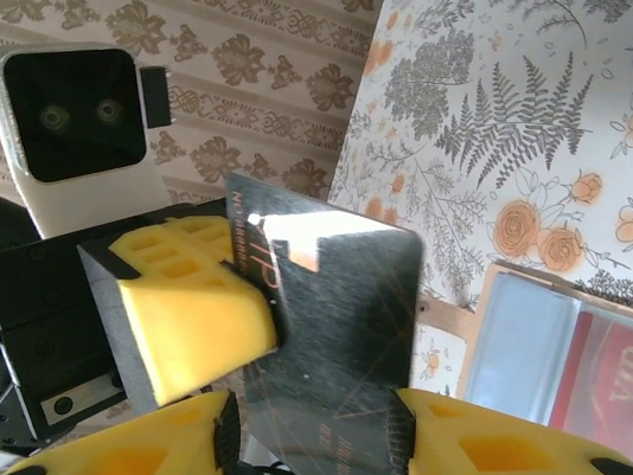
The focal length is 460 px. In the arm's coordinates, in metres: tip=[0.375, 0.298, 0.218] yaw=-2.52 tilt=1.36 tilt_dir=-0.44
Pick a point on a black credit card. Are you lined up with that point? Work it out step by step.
Black credit card: pixel (331, 329)
Going straight down, the gripper lands at: (356, 413)
Error right in the image ≈ 0.007 m, after correcting for the viewing angle (in raw pixels, the point is left of the landing spot)
Error up in the image ≈ 0.015 m
Image right, in the arm's axes = (cos(yaw), sin(yaw)) = (cos(-2.52), sin(-2.52)) = (-0.813, -0.582)
Image up, in the arm's axes = (-sin(yaw), cos(yaw)) = (0.582, -0.813)
Move = error right · image right + error up · image up = 0.007 · (-0.813, -0.582) + 0.015 · (0.582, -0.813) = (0.003, -0.016) m
Target = tip + move = (0.375, 0.298) + (0.003, -0.016) = (0.378, 0.282) m
Length of the move = √(0.003² + (-0.016)²) = 0.016 m
Lined up (within 0.02 m)? 0.016 < 0.02, so yes
